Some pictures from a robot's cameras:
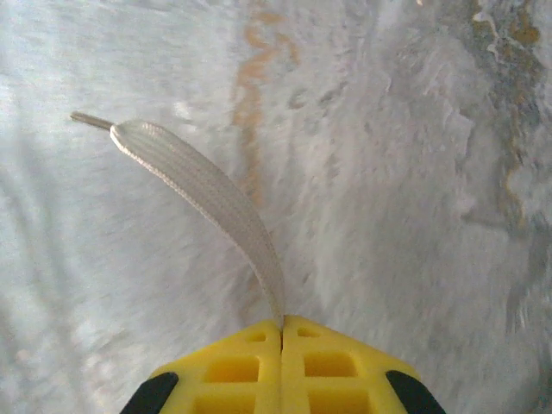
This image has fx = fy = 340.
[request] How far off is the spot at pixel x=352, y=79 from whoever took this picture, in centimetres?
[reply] 10.2 cm
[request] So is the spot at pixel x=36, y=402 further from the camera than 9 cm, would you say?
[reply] yes
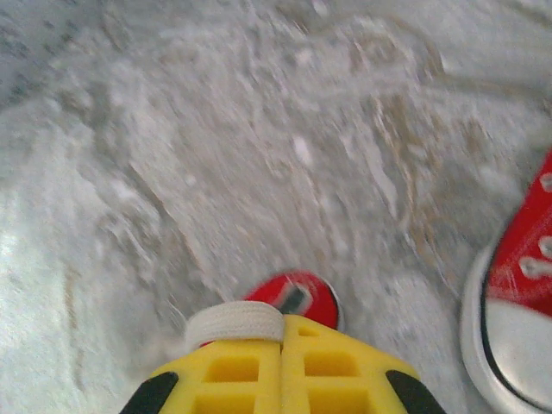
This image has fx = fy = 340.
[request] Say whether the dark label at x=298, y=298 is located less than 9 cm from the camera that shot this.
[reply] no
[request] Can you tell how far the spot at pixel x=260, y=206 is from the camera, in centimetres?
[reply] 29.7 cm
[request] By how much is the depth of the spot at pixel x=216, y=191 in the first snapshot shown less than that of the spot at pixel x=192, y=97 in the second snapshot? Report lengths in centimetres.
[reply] 29.1 cm
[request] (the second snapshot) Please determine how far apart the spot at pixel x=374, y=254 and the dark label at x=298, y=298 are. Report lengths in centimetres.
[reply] 8.8 cm
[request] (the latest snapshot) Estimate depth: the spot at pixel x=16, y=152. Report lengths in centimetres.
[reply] 44.2 cm
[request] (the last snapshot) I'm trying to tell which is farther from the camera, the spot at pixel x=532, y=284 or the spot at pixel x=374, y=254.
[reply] the spot at pixel x=374, y=254
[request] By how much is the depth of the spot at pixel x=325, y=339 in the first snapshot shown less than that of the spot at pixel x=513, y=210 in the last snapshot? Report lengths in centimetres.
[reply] 15.6 cm
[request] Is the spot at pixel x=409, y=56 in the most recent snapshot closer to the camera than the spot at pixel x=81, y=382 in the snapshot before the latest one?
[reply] no
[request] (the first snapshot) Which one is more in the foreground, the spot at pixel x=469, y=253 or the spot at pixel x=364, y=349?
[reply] the spot at pixel x=364, y=349
